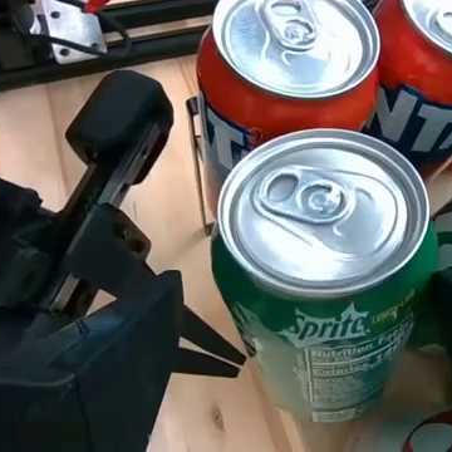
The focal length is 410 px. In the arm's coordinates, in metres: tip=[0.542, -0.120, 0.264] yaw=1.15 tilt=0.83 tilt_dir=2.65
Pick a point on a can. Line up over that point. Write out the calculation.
Can: at (320, 270)
Where the gripper would land: (319, 292)
Offset right in the image ≈ -0.003 m
Offset up in the image ≈ -0.001 m
Image right, in the arm's axes = (cos(yaw), sin(yaw)) = (cos(1.15), sin(1.15)) = (0.408, 0.913)
Image up, in the arm's axes = (-sin(yaw), cos(yaw)) = (-0.913, 0.408)
Move = offset right × image right + offset up × image up = -0.003 × (0.408, 0.913) + (-0.001) × (-0.913, 0.408) = (0.000, -0.003) m
Goal = tip + move = (0.542, -0.120) + (0.000, -0.003) = (0.542, -0.123) m
Distance to move = √(0.000² + (-0.003)²) = 0.003 m
Lined up before the move (within 0.02 m)? 0.003 < 0.02, so yes
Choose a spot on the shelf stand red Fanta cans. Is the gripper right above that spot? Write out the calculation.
Shelf stand red Fanta cans: at (283, 63)
Where the gripper would land: (319, 292)
Offset right in the image ≈ -0.011 m
Offset up in the image ≈ 0.068 m
Image right, in the arm's axes = (cos(yaw), sin(yaw)) = (cos(1.15), sin(1.15)) = (0.408, 0.913)
Image up, in the arm's axes = (-sin(yaw), cos(yaw)) = (-0.913, 0.408)
Move = offset right × image right + offset up × image up = -0.011 × (0.408, 0.913) + 0.068 × (-0.913, 0.408) = (-0.067, 0.018) m
Goal = tip + move = (0.542, -0.120) + (-0.067, 0.018) = (0.475, -0.102) m
Distance to move = √((-0.067)² + 0.018²) = 0.069 m
Lined up (within 0.02 m)? 0.069 ≥ 0.02, so no
